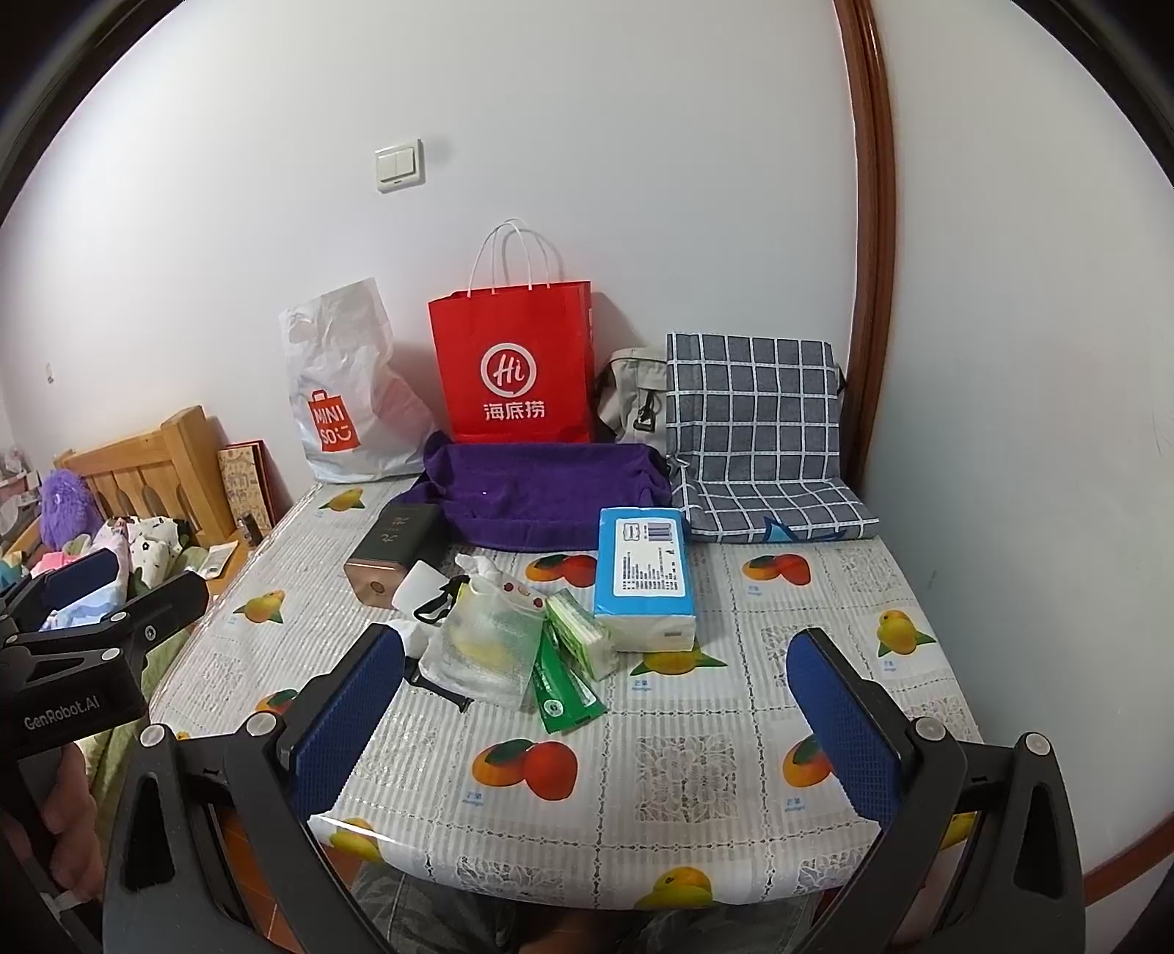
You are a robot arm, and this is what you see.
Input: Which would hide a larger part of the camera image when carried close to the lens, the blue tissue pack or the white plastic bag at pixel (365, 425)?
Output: the white plastic bag
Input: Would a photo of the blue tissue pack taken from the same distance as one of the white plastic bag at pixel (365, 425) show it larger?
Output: no
